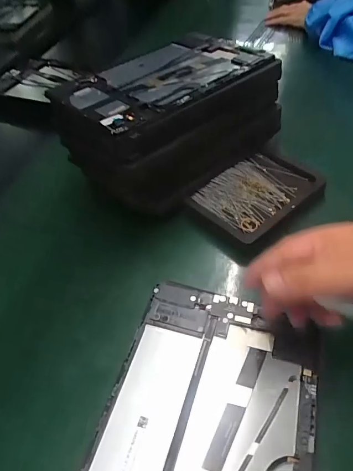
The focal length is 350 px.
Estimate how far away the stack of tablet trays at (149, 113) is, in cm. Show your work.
Edge pixels: (64, 146), (281, 61)
Actual size ≈ 29.9 cm
Size in the image = sqrt((281 - 64)^2 + (146 - 61)^2) = 233 px
Depth = focal length * actual size / size in the image = 350 * 29.9 / 233 = 44.9 cm
